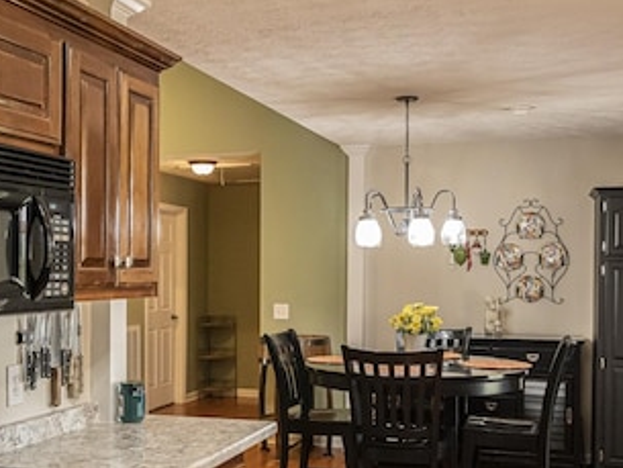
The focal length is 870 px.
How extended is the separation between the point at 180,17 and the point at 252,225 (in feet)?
20.3

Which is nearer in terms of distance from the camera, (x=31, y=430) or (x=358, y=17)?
(x=31, y=430)

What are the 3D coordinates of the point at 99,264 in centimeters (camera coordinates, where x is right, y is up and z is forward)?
(-61, -9, 248)

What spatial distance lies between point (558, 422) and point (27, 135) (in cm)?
459

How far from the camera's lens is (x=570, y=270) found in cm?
635

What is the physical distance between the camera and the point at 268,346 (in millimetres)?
4902

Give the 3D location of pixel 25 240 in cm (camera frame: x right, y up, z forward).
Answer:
(-68, -2, 204)

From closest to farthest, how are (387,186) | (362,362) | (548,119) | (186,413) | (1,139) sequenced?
(1,139) < (362,362) < (548,119) < (387,186) < (186,413)

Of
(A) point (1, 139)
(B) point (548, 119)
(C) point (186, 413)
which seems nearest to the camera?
(A) point (1, 139)

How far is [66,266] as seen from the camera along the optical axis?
2192mm

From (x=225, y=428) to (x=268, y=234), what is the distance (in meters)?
4.29

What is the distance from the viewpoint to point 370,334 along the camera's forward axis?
269 inches

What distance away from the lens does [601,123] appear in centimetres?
574

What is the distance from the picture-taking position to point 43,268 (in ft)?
6.85

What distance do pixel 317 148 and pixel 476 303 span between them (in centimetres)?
178

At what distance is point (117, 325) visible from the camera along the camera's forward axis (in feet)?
9.89

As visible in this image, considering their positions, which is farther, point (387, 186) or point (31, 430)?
point (387, 186)

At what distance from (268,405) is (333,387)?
3.89 m

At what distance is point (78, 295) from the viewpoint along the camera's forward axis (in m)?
2.41

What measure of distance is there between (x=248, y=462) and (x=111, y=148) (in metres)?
4.19

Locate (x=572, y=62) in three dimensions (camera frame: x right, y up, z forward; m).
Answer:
(1.19, 0.78, 4.06)

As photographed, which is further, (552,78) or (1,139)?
(552,78)

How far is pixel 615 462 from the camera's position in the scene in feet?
18.7
